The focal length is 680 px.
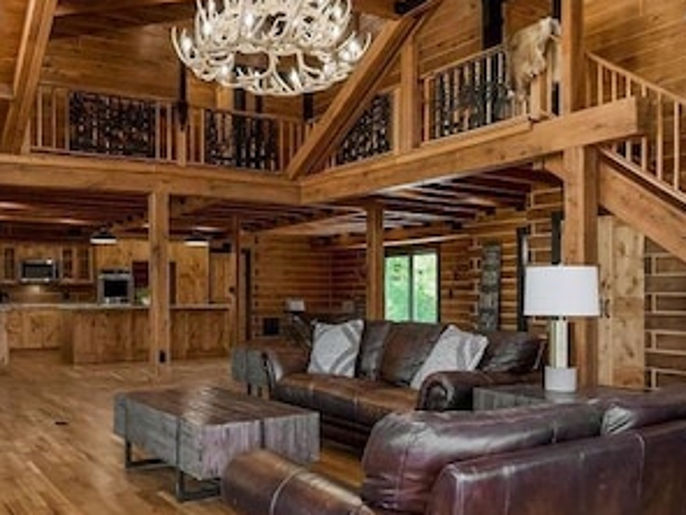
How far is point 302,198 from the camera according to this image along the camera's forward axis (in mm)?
8905

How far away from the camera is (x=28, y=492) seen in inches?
151

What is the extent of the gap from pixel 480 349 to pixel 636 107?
213cm

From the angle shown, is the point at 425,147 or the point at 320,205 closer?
the point at 425,147

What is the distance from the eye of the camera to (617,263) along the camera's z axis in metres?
7.31

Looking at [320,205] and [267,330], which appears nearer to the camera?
[320,205]

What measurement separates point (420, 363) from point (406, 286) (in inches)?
341

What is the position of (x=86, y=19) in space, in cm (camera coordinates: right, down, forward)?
(-339, -311, 862)

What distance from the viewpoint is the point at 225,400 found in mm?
4230

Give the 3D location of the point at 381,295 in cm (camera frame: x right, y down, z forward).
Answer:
(48, 54, 941)

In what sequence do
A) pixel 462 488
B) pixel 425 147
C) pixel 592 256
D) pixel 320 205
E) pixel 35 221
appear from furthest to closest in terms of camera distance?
pixel 35 221 > pixel 320 205 > pixel 425 147 > pixel 592 256 > pixel 462 488

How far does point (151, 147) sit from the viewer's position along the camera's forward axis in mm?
8048

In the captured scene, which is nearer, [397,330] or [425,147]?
[397,330]

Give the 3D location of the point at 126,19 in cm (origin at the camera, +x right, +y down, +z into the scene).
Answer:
(-289, -313, 873)

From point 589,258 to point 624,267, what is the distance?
6.51ft

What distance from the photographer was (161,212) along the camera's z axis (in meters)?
7.92

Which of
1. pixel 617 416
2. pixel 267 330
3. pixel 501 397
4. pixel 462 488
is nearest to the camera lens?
pixel 462 488

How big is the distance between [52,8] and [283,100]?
595cm

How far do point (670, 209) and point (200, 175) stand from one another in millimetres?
5119

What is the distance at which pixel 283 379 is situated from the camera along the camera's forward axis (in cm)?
556

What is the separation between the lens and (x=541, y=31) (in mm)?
6106

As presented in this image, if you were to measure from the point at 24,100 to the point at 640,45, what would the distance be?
6.12 metres

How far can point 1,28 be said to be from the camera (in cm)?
610
